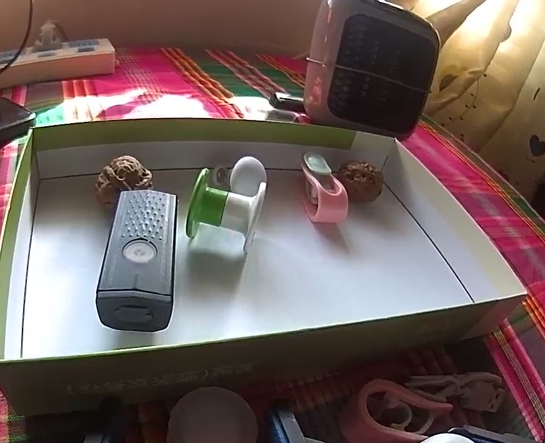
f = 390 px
Input: Depth of pixel (407, 225) from the viewer? Tell me briefly.
Output: The estimated depth of pixel (407, 225) from the camera is 25.0 cm.
Input: Camera-to-pixel (170, 155) range? Tell me briefly.
Output: The camera sees pixel (170, 155) at a depth of 21.8 cm.
Input: Estimate depth: pixel (87, 139). Tell me briefly.
Output: Relative to the camera, pixel (87, 139) sits at a depth of 19.2 cm.
Input: please estimate depth for pixel (218, 207)
Tell me briefly.
Output: Seen from the camera, pixel (218, 207) lies at a depth of 17.2 cm.
Input: Which is farther from the spot the photo was taken from, pixel (188, 107) or pixel (310, 412)? Tell me briefly.
Output: Comparing pixel (310, 412) and pixel (188, 107), the more distant object is pixel (188, 107).
Input: What's the as-the-crow-flies distance from pixel (407, 225) to pixel (170, 155)? Tell me briefly.
Output: Pixel (407, 225) and pixel (170, 155) sit about 15.6 cm from each other.
Input: So how far away from us is pixel (379, 350) in this picture? Tell me briefly.
Output: In this image, the depth of pixel (379, 350) is roughly 14.5 cm.
